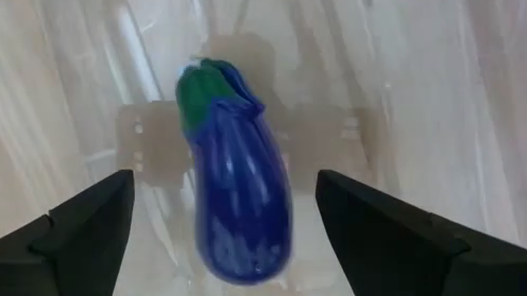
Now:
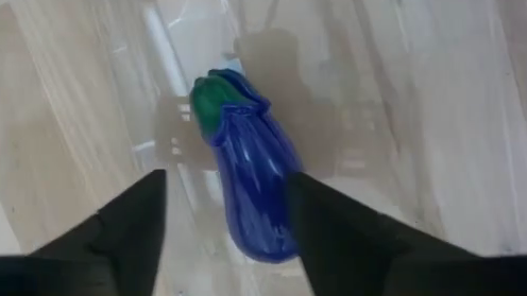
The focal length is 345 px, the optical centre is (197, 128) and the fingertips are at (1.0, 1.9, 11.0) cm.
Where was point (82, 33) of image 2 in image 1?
[23, 26]
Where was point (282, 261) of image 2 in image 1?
[255, 283]
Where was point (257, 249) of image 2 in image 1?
[229, 270]
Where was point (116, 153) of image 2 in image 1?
[67, 164]
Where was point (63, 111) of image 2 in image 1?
[5, 119]
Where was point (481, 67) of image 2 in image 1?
[452, 75]
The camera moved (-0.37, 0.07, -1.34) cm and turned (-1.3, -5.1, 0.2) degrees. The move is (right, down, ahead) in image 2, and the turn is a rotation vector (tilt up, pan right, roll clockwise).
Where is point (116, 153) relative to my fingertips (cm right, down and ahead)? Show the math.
In image 1: (67, 164)
Lens distortion: small
Without the rotation = (67, 164) rotated by (1.3, 5.1, -0.2) degrees = (101, 156)
Shift in x = 101 − 116 = -15 px
Pixels from centre = 101 − 197 = -96 px
Depth = (focal length × move right − pixels from centre × move ahead) ÷ shift = (345 × (-0.37) − (-96) × (-1.34)) ÷ (-15) = (-127.65 − 128.64) ÷ (-15) = -256.29 ÷ (-15) = 17.1 cm
Right of the camera = (x − centre x) × depth ÷ focal length = (116 − 197) × 17.1 ÷ 345 = -4.0 cm
Down from the camera = (y − centre y) × depth ÷ focal length = (153 − 128) × 17.1 ÷ 345 = 1.2 cm
Offset = (right, down, depth) − fingertips = (-4.0, 1.2, 17.1) − (1.0, 1.9, 11.0) = (-5.0, -0.7, 6.1) cm
Would closing now pinch that exact spot? no
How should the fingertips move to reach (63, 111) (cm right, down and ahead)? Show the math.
In image 1: (5, 119)
Lens distortion: small
Without the rotation = (5, 119) rotated by (1.3, 5.1, -0.2) degrees = (43, 112)
Shift in x = 43 − 63 = -20 px
Pixels from centre = 43 − 197 = -154 px
Depth = (focal length × move right − pixels from centre × move ahead) ÷ shift = (345 × (-0.37) − (-154) × (-1.34)) ÷ (-20) = (-127.65 − 206.36) ÷ (-20) = -334.01 ÷ (-20) = 16.7 cm
Right of the camera = (x − centre x) × depth ÷ focal length = (63 − 197) × 16.7 ÷ 345 = -6.5 cm
Down from the camera = (y − centre y) × depth ÷ focal length = (111 − 128) × 16.7 ÷ 345 = -0.8 cm
Offset = (right, down, depth) − fingertips = (-6.5, -0.8, 16.7) − (1.0, 1.9, 11.0) = (-7.5, -2.7, 5.7) cm
Would closing now pinch that exact spot? no
